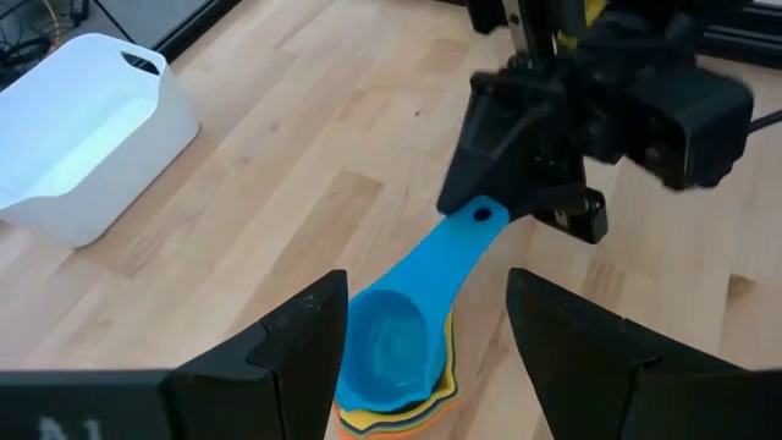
Query: What planar nudge makes the fingers point straight at the light blue cup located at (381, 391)?
Result: Left by 1.7 cm; down by 10.0 cm.
Query: The light blue cup is how far from the camera?
Result: 20.9 cm.
